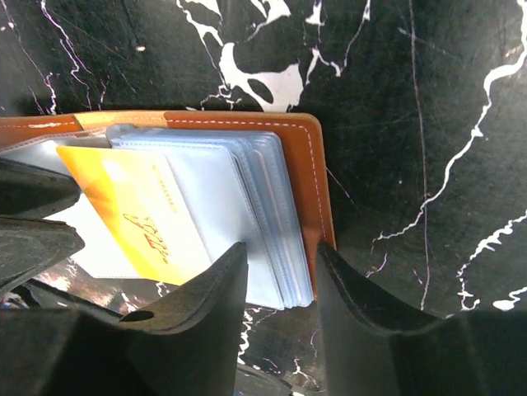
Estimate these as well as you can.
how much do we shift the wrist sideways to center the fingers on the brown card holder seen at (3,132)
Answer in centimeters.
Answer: Should be 13.1 cm to the left.
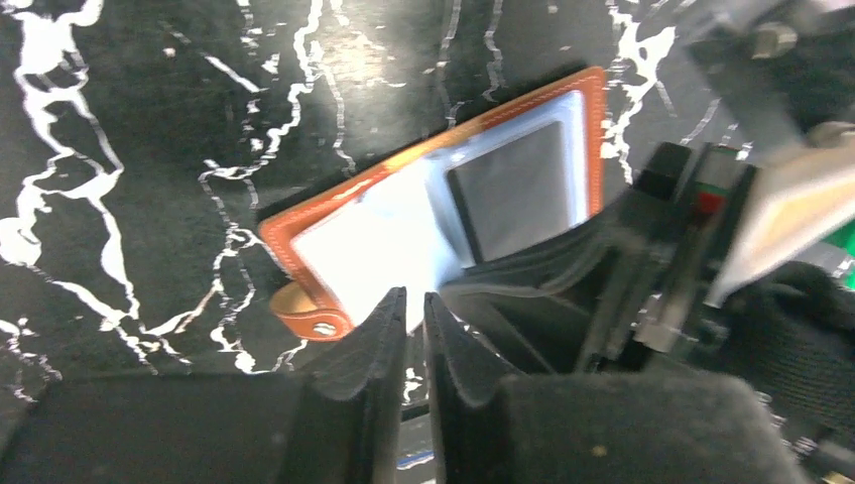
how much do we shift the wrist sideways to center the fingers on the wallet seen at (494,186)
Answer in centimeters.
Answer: Should be 3.6 cm to the right.
